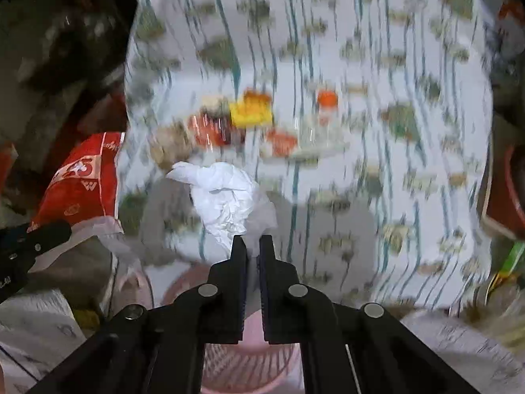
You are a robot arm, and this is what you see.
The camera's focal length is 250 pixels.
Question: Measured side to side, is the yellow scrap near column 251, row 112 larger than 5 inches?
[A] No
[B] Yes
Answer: A

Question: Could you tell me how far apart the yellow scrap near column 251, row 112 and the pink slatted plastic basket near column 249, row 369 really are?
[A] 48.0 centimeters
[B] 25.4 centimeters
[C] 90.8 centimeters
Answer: A

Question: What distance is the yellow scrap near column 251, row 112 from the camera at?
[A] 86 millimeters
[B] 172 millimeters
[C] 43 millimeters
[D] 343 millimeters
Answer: D

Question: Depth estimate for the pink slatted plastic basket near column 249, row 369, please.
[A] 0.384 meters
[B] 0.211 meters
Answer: A

